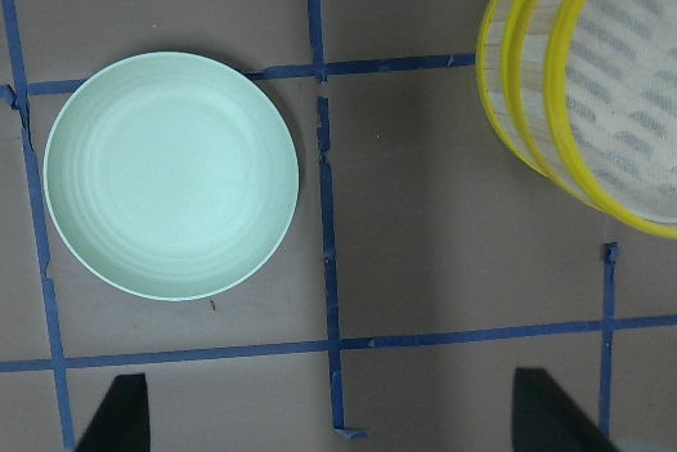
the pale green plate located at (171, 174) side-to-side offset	left by 10.4 centimetres
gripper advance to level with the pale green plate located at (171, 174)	33.2 centimetres
